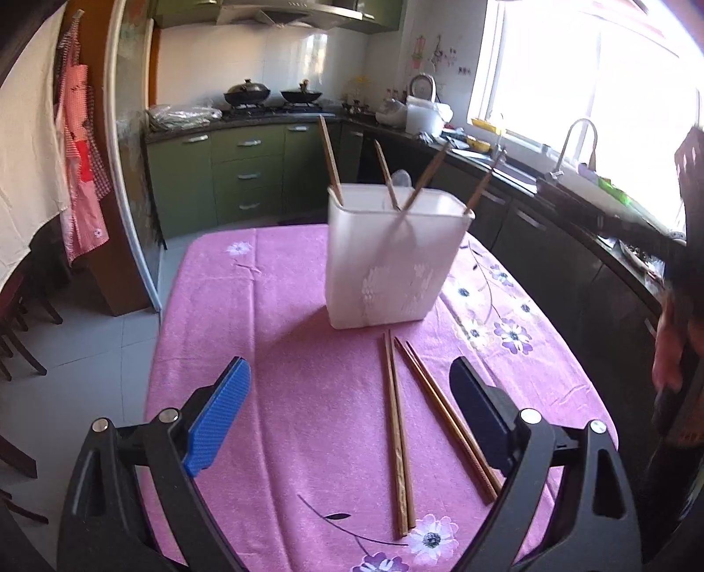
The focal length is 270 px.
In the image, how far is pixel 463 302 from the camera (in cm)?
39.3

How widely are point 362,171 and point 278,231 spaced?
50.18 inches

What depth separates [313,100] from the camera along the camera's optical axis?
1.603 m

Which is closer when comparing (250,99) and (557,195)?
(557,195)

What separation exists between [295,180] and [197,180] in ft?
2.219

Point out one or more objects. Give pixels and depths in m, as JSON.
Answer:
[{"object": "pink flowered tablecloth", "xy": [273, 317], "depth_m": 0.328}, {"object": "white plastic holder", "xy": [387, 264], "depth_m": 0.268}]

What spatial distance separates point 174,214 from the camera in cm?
145.0

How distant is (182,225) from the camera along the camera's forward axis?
1.528 meters

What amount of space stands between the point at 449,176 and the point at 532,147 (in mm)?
667

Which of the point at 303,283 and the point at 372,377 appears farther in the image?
the point at 303,283

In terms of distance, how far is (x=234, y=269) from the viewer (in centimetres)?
38.6

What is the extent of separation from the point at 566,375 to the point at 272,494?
414mm

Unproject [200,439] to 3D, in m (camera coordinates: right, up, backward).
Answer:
(-0.046, -0.047, -0.065)

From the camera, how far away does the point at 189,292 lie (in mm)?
337

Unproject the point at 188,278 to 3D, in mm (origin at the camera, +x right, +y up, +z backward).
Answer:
(-241, 15, -358)

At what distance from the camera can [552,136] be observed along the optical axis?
3.315 feet

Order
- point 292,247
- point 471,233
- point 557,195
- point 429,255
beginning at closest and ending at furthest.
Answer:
point 429,255 < point 292,247 < point 557,195 < point 471,233

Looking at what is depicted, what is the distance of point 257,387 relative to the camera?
0.253m
